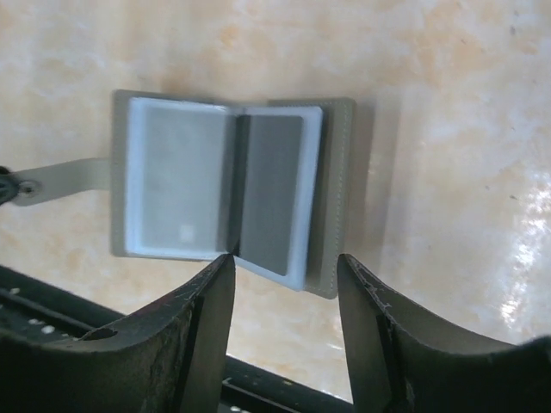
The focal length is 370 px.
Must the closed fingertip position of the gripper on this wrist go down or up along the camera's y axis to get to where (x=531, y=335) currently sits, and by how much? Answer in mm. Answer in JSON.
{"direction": "down", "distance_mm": 45}

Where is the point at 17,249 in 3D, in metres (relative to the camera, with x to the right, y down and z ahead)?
(-0.224, 0.037, 0.334)

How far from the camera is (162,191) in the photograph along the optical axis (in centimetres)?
23.3

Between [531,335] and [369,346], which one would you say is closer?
[369,346]

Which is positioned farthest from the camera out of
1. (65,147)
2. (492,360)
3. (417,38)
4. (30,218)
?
(30,218)

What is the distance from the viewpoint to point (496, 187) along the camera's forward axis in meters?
0.183

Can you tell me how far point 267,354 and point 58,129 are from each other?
0.235m

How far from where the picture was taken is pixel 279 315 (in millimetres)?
239

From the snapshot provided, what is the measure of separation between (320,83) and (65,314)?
0.929 ft

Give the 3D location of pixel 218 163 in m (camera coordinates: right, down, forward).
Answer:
(-0.035, -0.026, 0.230)

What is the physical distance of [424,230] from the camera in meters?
0.199

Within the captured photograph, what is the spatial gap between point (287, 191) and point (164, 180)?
0.081m

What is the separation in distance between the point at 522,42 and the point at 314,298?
0.575ft

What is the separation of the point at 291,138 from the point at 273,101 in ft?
0.138

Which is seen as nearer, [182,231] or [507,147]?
[507,147]

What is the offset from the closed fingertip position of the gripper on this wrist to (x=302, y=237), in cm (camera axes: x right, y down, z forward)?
(1.0, -0.5, 4.6)

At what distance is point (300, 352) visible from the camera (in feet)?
0.772

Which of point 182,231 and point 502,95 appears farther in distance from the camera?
point 182,231

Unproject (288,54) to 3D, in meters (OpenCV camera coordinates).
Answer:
(0.008, -0.090, 0.220)

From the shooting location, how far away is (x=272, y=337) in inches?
9.54

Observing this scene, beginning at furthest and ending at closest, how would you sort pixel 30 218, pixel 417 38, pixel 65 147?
1. pixel 30 218
2. pixel 65 147
3. pixel 417 38

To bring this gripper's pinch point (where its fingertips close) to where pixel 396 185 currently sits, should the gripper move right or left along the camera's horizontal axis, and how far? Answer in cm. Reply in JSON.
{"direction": "right", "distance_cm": 6.3}

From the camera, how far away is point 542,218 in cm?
17.5

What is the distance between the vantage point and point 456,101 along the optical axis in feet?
0.611

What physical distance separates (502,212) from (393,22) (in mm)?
115

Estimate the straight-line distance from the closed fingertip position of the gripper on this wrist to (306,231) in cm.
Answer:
4.8

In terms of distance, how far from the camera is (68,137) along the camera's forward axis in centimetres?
29.6
